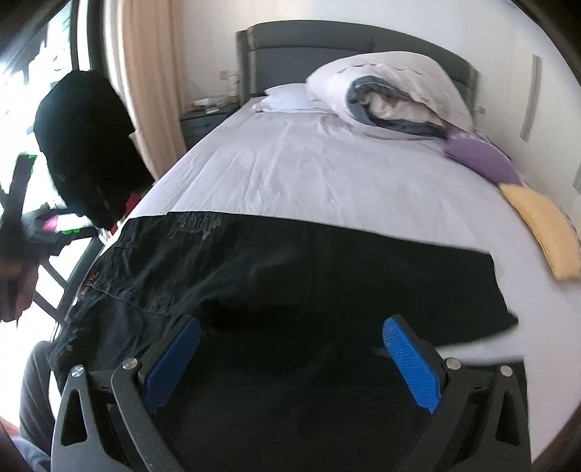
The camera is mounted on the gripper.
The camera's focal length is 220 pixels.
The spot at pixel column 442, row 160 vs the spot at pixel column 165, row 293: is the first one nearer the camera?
no
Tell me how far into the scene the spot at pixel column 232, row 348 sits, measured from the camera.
22.2 cm
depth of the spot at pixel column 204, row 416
16.9 cm
